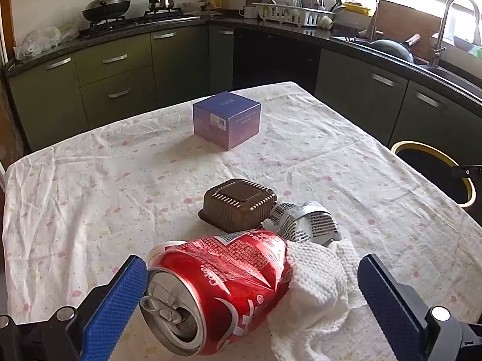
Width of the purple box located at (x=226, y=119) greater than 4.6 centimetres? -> yes
